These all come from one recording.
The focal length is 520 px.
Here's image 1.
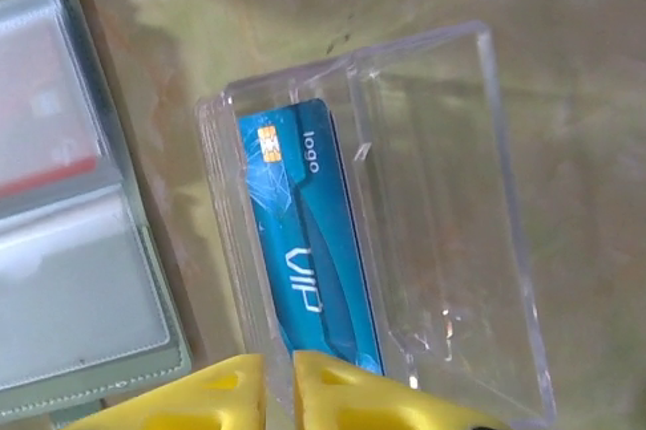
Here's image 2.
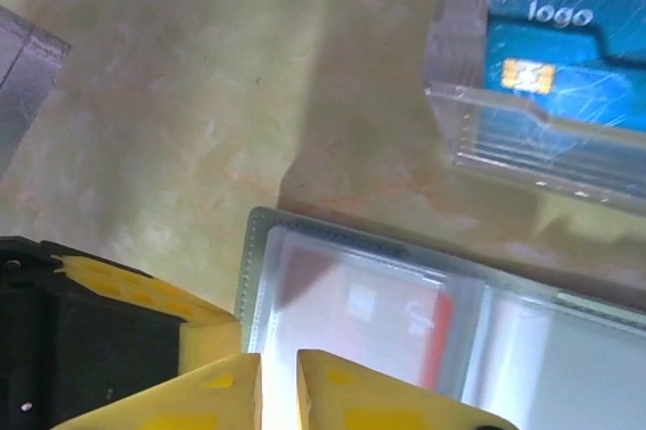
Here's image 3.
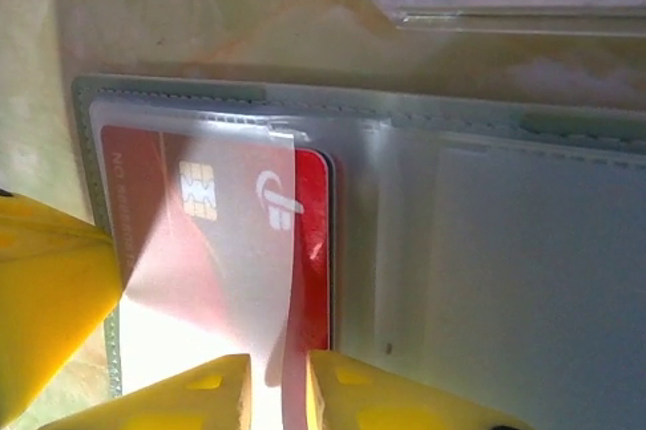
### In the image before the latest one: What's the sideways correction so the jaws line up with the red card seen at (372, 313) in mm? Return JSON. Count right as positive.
{"right_mm": 30}

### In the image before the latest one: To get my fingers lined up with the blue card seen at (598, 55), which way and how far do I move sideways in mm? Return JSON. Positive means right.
{"right_mm": 67}

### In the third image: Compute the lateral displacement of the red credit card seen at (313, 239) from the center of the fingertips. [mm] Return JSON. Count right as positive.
{"right_mm": 5}

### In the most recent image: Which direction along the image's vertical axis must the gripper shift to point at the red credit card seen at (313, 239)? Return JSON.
{"estimate": "up"}

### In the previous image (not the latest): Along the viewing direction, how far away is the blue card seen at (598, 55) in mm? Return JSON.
{"estimate_mm": 106}

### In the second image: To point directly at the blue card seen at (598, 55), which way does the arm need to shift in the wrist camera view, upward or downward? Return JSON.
{"estimate": "up"}

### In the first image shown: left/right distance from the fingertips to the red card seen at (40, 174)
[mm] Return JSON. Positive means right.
{"right_mm": -83}

